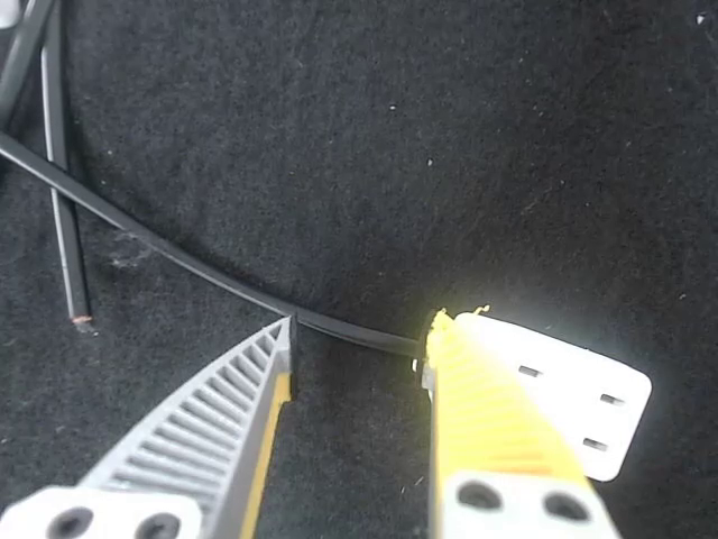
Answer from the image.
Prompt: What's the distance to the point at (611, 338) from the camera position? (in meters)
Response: 0.145

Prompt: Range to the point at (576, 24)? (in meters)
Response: 0.137

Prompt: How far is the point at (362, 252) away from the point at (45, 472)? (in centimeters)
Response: 10.5

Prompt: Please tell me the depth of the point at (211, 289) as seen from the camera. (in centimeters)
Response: 13.7

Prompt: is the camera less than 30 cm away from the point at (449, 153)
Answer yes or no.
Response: yes

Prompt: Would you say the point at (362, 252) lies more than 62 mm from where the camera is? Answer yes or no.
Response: yes

